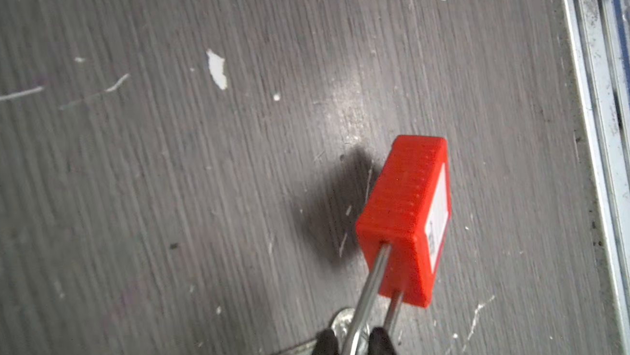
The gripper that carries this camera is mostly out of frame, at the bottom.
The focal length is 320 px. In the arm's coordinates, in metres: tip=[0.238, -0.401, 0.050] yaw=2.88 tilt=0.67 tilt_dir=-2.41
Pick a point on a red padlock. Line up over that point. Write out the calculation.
Red padlock: at (409, 205)
Where the gripper would land: (311, 309)
Error right in the image ~ 0.021 m
Error up in the image ~ 0.039 m
Image right, in the arm's axes = (cos(yaw), sin(yaw)) = (cos(2.88), sin(2.88)) = (-0.966, 0.259)
Image up, in the arm's axes = (-sin(yaw), cos(yaw)) = (-0.259, -0.966)
Move = error right * image right + error up * image up = 0.021 * (-0.966, 0.259) + 0.039 * (-0.259, -0.966) = (-0.030, -0.032) m
New position = tip + move = (0.238, -0.401) + (-0.030, -0.032) = (0.208, -0.433) m
Length of the move = sqrt((-0.030)**2 + (-0.032)**2) = 0.044 m
Lined up before the move (within 0.02 m)? 0.044 >= 0.02, so no
